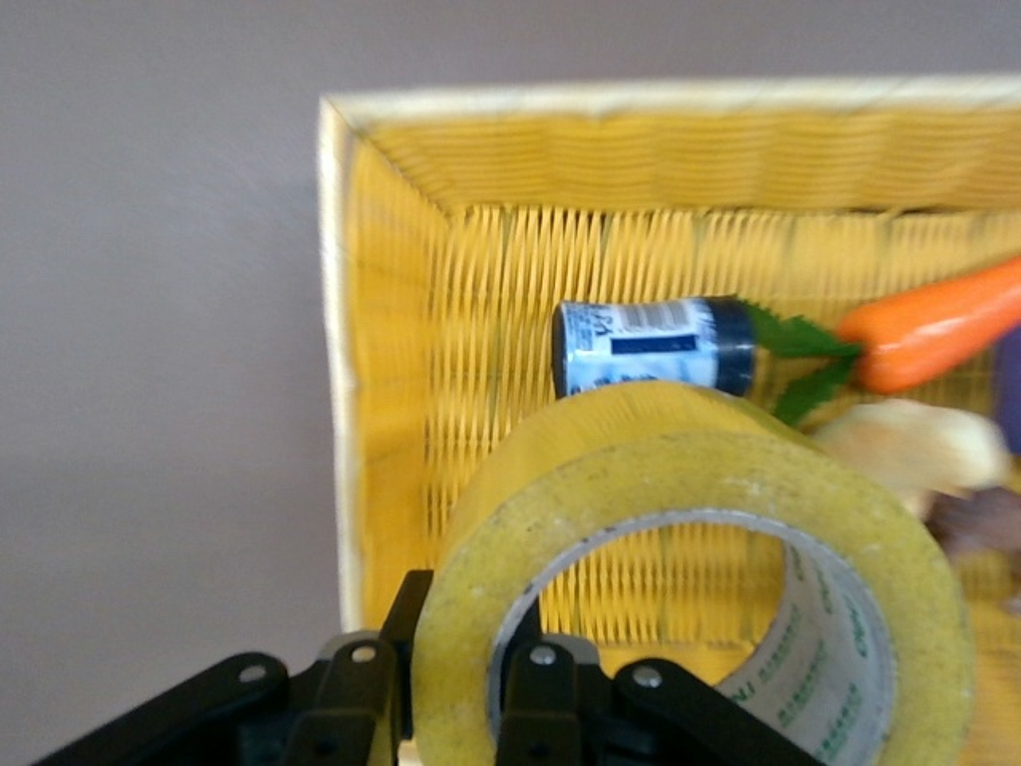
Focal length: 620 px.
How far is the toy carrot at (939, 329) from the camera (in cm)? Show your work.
Physical size ≈ 3.7 cm
Edge pixels: (925, 285), (952, 367)
Apparent size = √((952 - 925)² + (367 - 285)²) = 86 px
Depth = focal length · physical size / apparent size = 620 · 3.7 / 86 = 26.7 cm
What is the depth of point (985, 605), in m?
0.30
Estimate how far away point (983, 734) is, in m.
0.28
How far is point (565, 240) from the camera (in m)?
0.28
